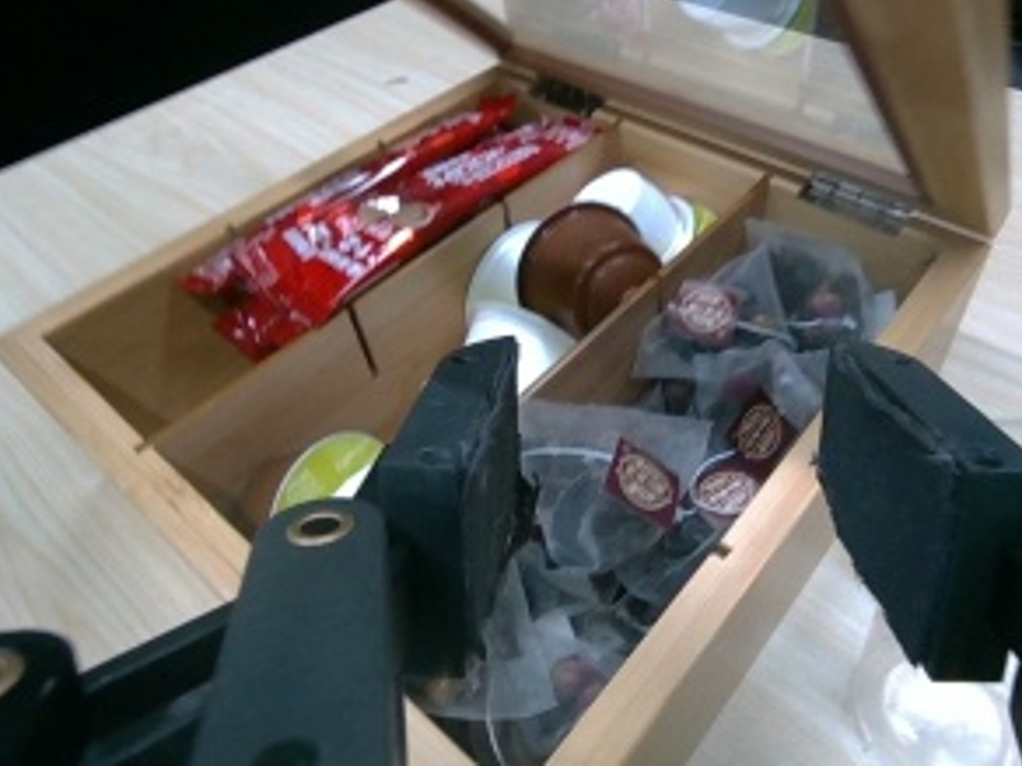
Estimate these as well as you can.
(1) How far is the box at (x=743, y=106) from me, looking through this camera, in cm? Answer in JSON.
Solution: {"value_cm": 27.5}
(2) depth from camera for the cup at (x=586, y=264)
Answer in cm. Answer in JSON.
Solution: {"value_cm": 24.6}
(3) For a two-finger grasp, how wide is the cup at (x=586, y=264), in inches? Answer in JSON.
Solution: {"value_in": 1.8}
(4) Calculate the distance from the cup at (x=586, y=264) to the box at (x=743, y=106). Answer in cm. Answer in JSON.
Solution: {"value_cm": 8.7}
